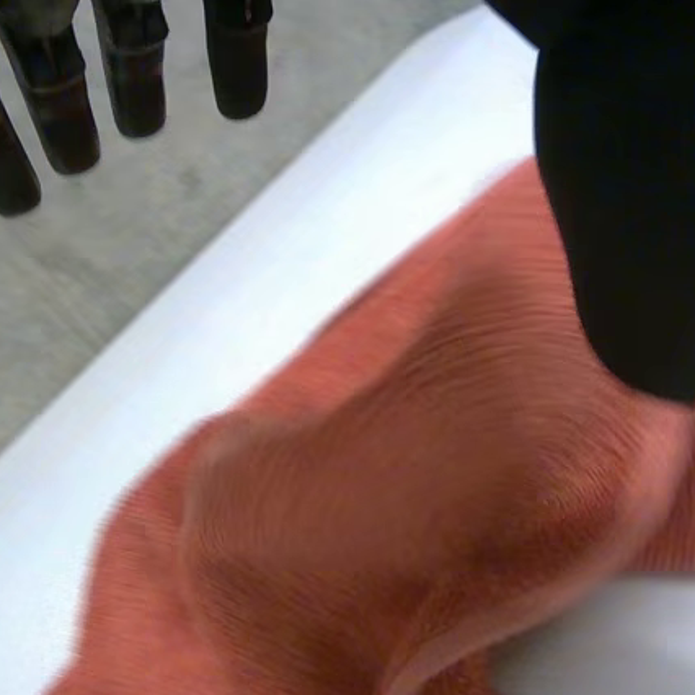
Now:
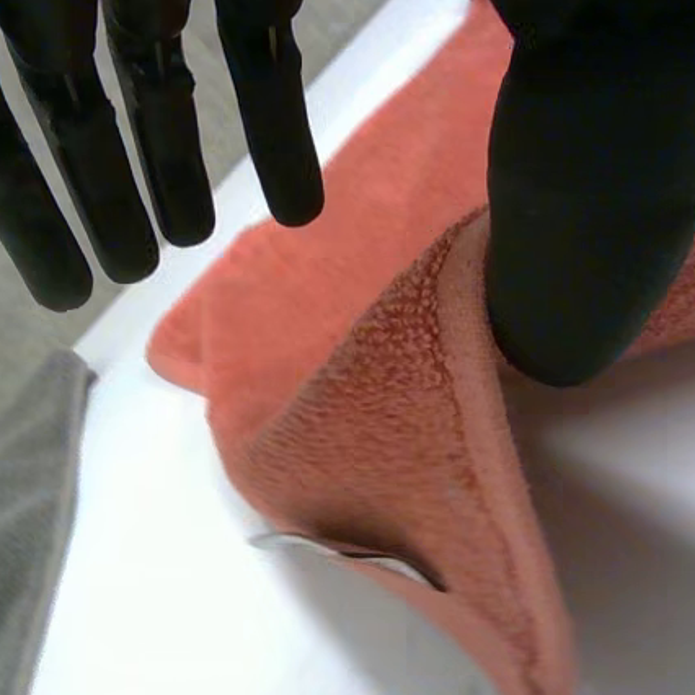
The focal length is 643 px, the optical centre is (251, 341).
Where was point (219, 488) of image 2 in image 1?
out of view
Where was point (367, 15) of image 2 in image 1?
[205, 241]
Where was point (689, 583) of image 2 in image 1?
out of view
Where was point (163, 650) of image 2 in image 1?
out of view
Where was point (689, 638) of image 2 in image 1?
out of view
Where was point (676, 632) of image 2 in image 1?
out of view
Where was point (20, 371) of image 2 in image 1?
out of view
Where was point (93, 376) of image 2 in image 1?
out of view
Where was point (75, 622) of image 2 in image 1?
out of view
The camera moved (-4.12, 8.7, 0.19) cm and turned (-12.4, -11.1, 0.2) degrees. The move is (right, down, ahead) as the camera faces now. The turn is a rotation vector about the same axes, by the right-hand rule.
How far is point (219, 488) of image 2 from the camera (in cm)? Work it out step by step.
Match in image 1: out of view, so can't triangulate
Depth ≈ 29.5 cm
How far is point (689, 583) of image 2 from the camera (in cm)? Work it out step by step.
Match in image 1: out of view, so can't triangulate
Depth ≈ 13.8 cm
